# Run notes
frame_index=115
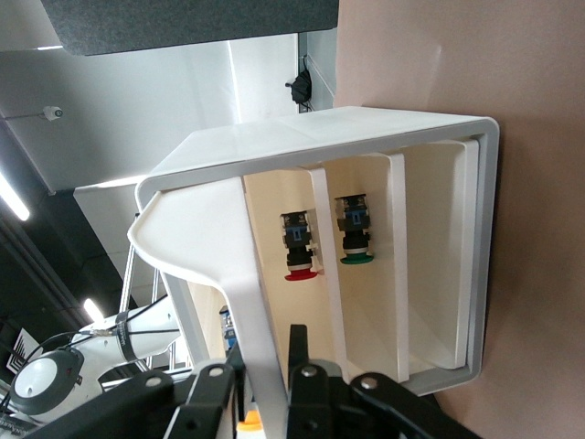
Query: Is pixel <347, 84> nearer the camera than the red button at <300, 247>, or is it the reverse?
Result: The red button at <300, 247>.
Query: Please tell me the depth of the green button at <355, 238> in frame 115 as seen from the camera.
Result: 15.8 inches.
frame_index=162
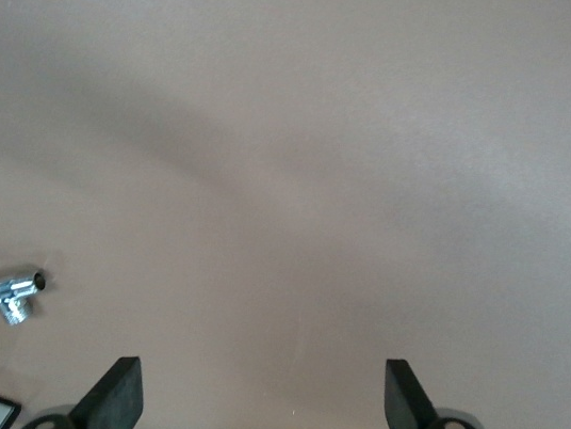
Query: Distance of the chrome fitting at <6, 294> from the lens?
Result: 12.2 inches.
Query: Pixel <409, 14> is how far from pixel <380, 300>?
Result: 8.6 inches.
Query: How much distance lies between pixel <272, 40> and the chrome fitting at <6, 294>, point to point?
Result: 10.6 inches.
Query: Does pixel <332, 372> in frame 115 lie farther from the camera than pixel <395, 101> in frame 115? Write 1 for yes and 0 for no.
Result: 0
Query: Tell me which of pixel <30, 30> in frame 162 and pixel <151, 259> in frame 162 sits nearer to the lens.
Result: Pixel <30, 30> in frame 162.
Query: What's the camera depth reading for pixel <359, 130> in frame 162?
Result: 11.7 inches.
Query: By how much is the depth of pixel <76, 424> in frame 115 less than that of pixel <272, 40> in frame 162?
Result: 7.3 inches.
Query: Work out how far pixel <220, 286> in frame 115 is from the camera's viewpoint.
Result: 5.0 inches.
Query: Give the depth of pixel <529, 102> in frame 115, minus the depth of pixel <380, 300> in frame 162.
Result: -3.2 inches.
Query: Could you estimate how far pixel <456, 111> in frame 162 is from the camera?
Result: 11.7 inches.
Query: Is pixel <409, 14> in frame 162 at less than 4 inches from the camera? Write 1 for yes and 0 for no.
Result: 0
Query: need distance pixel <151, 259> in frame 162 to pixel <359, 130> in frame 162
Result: 7.4 inches.
